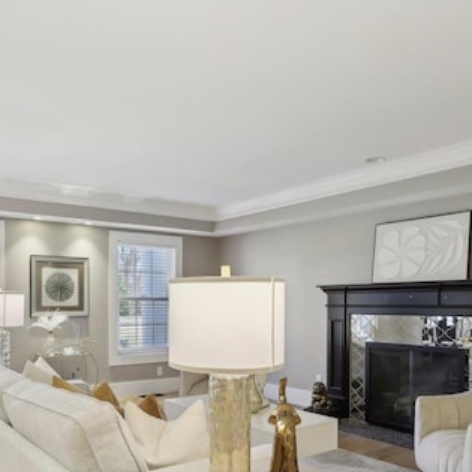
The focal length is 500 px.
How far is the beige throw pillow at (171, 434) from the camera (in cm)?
196.1
